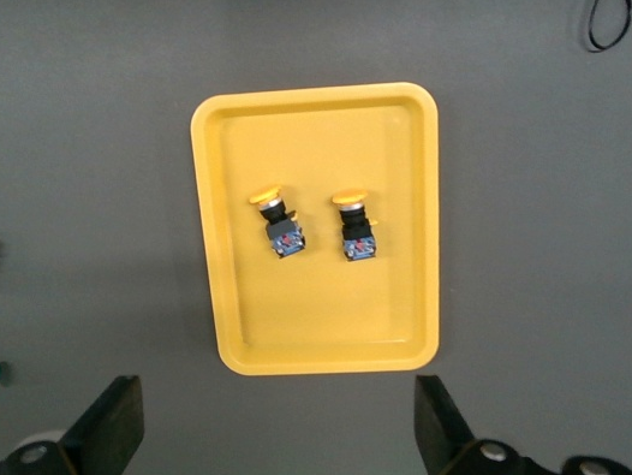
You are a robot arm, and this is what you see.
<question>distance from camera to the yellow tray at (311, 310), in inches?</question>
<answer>about 22.7 in</answer>
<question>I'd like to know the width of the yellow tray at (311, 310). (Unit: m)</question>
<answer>about 0.265 m</answer>
